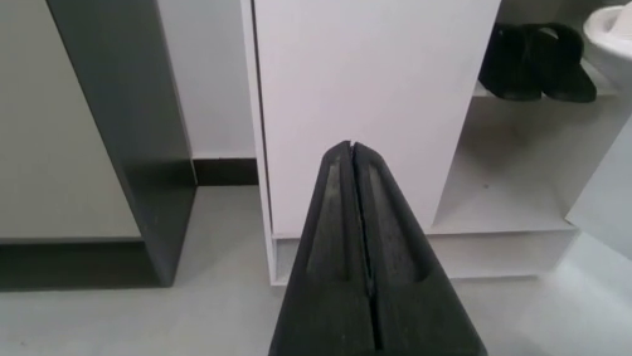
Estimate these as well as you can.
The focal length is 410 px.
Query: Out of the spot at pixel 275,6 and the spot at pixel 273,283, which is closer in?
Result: spot at pixel 275,6
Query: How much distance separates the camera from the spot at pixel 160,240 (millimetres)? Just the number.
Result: 743
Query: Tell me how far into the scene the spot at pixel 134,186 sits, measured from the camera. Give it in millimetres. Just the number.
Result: 627
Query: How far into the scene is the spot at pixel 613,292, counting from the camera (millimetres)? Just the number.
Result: 819
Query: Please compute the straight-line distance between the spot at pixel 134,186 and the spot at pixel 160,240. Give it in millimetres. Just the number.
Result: 153
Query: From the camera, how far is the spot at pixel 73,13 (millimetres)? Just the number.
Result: 464
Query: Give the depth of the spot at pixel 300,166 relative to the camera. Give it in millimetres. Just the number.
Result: 595
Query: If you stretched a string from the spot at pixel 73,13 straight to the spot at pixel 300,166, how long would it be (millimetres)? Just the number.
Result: 330
